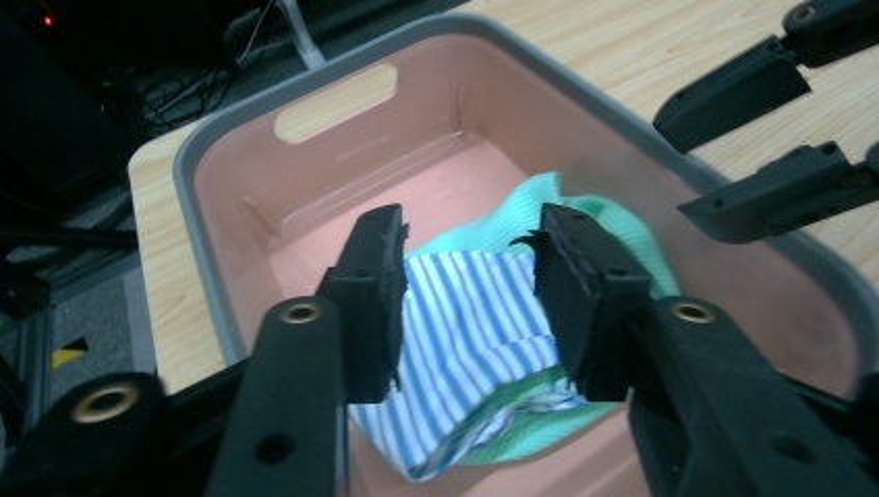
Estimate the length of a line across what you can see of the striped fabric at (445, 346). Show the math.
Actual size ≈ 9.6 cm
Endpoints: (414, 258), (480, 443)
Size in the image = √((480 − 414)² + (443 − 258)²) = 196 px
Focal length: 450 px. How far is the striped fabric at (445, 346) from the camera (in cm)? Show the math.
Depth = focal length × actual size ÷ size in the image = 450 × 9.6 ÷ 196 = 22.0 cm
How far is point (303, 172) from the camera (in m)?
0.291
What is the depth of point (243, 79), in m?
1.610
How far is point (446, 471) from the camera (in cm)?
20.3
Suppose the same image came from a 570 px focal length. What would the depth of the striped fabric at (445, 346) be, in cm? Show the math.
Depth = focal length × actual size ÷ size in the image = 570 × 9.6 ÷ 196 = 27.9 cm
